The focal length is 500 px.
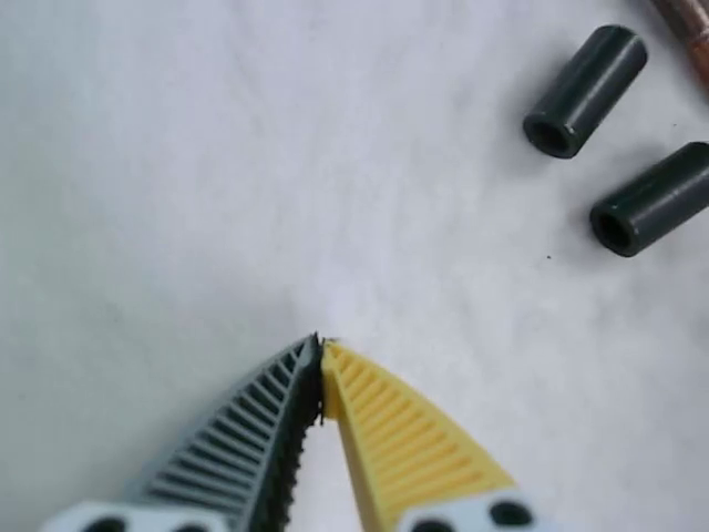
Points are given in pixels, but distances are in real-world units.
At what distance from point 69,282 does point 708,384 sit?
18.8cm

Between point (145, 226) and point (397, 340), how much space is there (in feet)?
0.27

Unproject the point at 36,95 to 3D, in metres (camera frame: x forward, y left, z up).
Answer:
(0.151, 0.096, 0.052)

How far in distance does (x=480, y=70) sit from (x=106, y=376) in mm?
143

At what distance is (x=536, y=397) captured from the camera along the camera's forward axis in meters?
0.15

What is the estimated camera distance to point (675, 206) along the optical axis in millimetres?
138

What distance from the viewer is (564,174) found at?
15.1 centimetres

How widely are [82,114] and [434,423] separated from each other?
13.4 centimetres

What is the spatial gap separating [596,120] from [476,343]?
71mm

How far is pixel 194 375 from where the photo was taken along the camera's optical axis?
14.3 centimetres

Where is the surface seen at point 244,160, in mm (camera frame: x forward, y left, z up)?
(150, 33, 33)

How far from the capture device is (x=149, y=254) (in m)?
0.15

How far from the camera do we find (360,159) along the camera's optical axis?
0.15 meters

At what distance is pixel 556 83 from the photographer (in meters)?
0.14

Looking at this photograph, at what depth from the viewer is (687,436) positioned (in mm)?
145

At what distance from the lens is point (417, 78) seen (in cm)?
15.4

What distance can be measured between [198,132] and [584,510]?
0.16 meters

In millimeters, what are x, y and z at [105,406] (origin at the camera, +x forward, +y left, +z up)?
(142, 70, -39)
